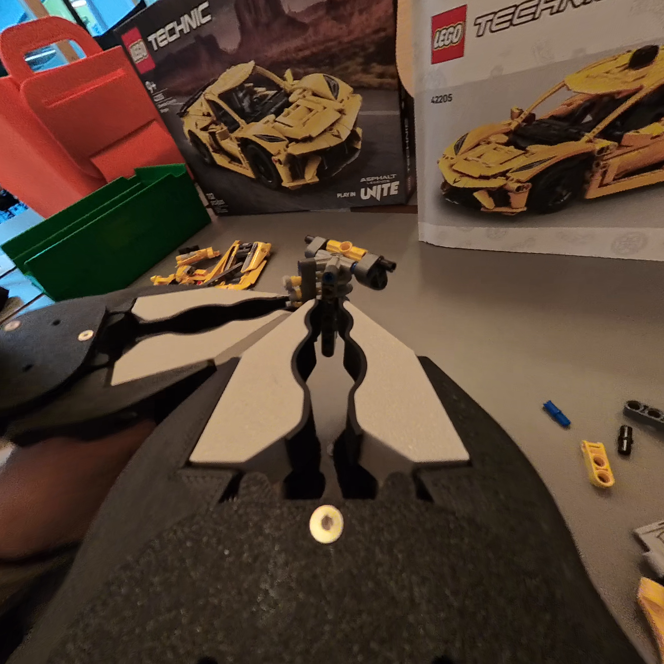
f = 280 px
what is the distance from camera to pixel <147, 174> minus the distance to pixel <630, 291>
Use mm. Digits only.

357

Can you tell me whether pixel <49, 348> or pixel <477, 213> is closer to the camera?

pixel <49, 348>

Please give distance of pixel <325, 143> from pixel <27, 618>. Use mm. Digits only.

512

